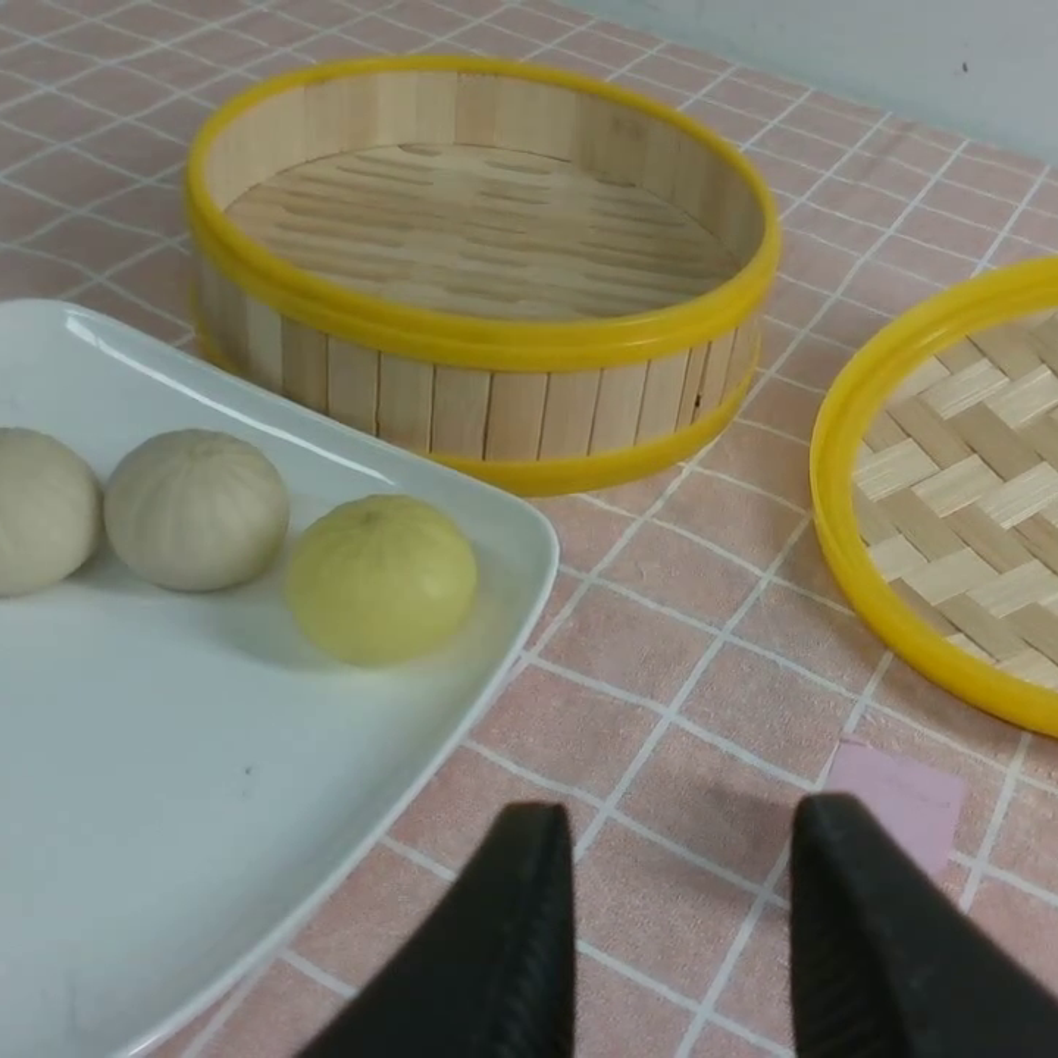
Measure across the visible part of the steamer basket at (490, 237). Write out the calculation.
Actual span ≈ 22.5 cm
Opposite edges: (193, 151), (757, 360)
Apparent span = √((757 - 193)² + (360 - 151)²) = 601 px
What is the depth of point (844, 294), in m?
0.61
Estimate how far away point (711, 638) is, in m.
0.43
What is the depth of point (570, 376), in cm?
44.3
